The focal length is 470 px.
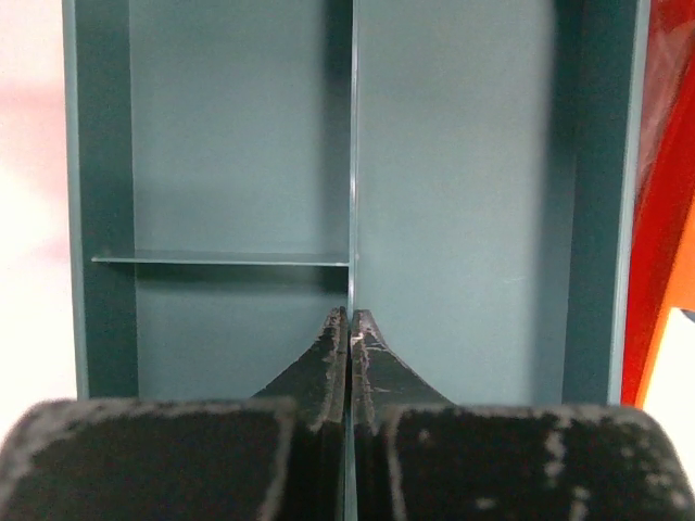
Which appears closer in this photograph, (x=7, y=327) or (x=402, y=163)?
(x=402, y=163)

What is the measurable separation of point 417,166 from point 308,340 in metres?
0.073

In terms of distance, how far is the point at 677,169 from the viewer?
0.144 m

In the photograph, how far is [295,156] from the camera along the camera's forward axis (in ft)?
0.538

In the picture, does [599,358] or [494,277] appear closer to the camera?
[599,358]

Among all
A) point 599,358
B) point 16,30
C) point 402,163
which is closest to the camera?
point 599,358

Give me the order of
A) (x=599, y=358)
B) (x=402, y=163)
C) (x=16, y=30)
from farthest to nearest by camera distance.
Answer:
(x=16, y=30) > (x=402, y=163) > (x=599, y=358)

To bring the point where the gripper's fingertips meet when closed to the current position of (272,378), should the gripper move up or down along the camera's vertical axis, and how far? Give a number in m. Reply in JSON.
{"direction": "down", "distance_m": 0.024}

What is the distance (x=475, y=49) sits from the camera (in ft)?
0.514

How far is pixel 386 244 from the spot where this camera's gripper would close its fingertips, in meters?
0.031

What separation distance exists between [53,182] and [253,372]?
0.804 ft

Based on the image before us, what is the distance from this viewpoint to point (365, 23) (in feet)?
0.515

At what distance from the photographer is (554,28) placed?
0.154m

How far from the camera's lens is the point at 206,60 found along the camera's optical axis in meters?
0.163

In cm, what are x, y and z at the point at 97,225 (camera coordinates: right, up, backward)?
(-8.1, 1.2, -15.3)

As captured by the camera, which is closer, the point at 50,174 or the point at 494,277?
the point at 494,277

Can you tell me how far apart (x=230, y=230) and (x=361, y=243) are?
47mm

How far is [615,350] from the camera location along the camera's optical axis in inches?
5.26

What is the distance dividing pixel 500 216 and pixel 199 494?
0.148 metres

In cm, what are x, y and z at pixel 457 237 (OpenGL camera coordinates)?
(3.8, 0.8, -16.2)

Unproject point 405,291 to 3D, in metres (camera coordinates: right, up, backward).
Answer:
(0.021, -0.011, -0.166)

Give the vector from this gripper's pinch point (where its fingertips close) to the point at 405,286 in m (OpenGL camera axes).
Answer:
(0.019, 0.010, -0.016)

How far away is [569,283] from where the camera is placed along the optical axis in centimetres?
16.0

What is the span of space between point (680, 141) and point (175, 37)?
0.170 meters

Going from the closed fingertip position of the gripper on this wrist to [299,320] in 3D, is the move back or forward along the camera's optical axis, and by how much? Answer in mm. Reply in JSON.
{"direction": "forward", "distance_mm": 20}

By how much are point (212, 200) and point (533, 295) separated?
0.119 metres

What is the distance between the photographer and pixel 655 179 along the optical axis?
15.4 cm
